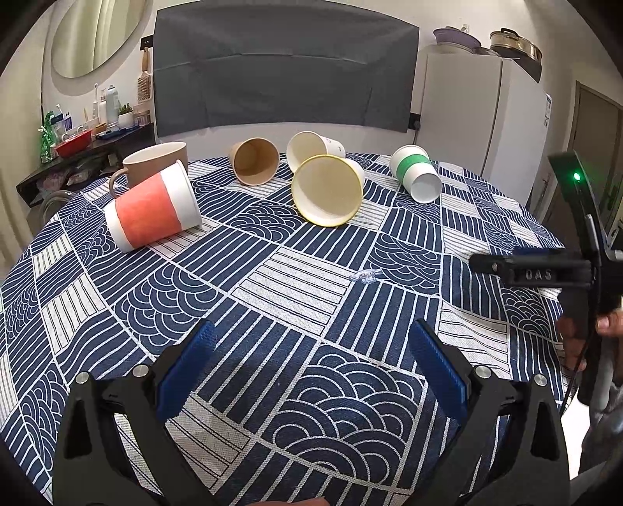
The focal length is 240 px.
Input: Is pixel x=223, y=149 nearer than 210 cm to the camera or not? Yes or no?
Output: yes
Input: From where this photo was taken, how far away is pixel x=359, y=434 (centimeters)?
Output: approx. 9.8 cm
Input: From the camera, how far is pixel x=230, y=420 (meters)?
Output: approx. 0.099 m
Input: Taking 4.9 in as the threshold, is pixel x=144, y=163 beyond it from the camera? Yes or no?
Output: yes
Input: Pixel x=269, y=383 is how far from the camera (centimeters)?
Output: approx. 12.0 cm
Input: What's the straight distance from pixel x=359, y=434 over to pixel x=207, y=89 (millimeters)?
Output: approx. 1063 mm
